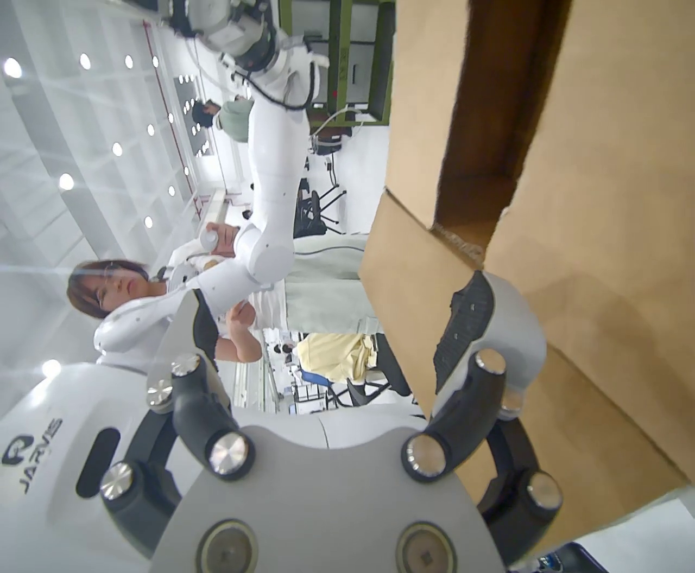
In terms of distance to the camera, between the surface at [169, 493] and the surface at [162, 50] the larger belongs to the surface at [162, 50].
A string stretched from the surface at [520, 320] to the surface at [162, 50] would measure 7.46 metres.
Between the surface at [95, 178] and the surface at [169, 493], the distance is 5.69 metres.
Of the surface at [534, 337] and the surface at [95, 178], the one nearer the lens is the surface at [534, 337].
Looking through the camera, the surface at [167, 165] is about 5.44 metres away.
The scene depth at the surface at [520, 320] is 0.08 metres.
The distance between the lens and the surface at [353, 197] is 2.83 metres.
